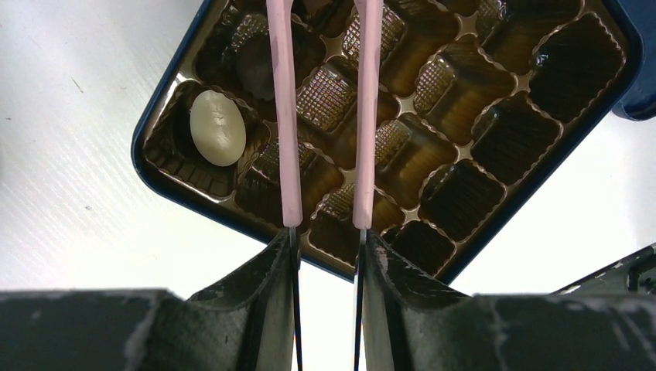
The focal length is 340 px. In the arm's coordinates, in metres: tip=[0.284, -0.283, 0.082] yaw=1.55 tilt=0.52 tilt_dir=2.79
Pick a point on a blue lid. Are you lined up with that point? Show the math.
Blue lid: at (634, 107)
Going straight down, the gripper lands at: (317, 195)
Error right in the image ≈ 0.236 m
Error up in the image ≈ 0.034 m
Image right, in the arm's axes = (cos(yaw), sin(yaw)) = (cos(1.55), sin(1.55)) = (0.021, 1.000)
Image up, in the arm's axes = (-sin(yaw), cos(yaw)) = (-1.000, 0.021)
Move = error right * image right + error up * image up = 0.236 * (0.021, 1.000) + 0.034 * (-1.000, 0.021) = (-0.029, 0.237) m
Target = tip + move = (0.284, -0.283) + (-0.029, 0.237) = (0.255, -0.046) m
Length of the move = sqrt((-0.029)^2 + 0.237^2) = 0.239 m
Lined up (within 0.02 m)? 0.239 >= 0.02, so no
